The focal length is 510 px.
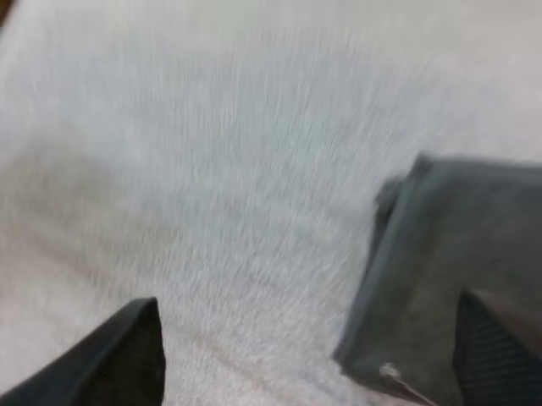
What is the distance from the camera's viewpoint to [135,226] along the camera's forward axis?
44.3cm

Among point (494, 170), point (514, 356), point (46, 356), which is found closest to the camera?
point (514, 356)

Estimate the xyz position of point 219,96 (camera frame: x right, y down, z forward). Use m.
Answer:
(-0.049, -0.098, 0.444)

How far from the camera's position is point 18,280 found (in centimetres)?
47.7

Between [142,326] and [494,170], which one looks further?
[494,170]

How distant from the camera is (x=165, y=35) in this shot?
486 millimetres

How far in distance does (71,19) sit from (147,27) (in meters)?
0.106

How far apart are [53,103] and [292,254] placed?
12.14 inches

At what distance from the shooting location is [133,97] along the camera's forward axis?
1.582ft

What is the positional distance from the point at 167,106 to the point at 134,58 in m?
0.070

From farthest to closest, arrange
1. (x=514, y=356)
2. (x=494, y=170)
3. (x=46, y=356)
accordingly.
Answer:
(x=46, y=356) → (x=494, y=170) → (x=514, y=356)

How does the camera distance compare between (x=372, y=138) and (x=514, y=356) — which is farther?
(x=372, y=138)

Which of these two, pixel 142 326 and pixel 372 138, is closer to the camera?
pixel 142 326

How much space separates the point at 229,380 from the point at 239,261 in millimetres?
86

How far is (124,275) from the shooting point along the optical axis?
433mm

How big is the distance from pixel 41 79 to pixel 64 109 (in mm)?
57

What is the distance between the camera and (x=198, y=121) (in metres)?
0.446

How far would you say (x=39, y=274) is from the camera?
0.469 metres

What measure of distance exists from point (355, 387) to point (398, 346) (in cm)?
4.2

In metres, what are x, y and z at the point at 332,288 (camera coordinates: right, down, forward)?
(0.039, 0.054, 0.362)

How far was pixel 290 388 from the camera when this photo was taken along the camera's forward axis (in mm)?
354

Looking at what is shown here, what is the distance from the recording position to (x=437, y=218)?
0.334 m

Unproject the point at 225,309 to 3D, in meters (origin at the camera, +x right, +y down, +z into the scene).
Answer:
(-0.039, 0.074, 0.389)
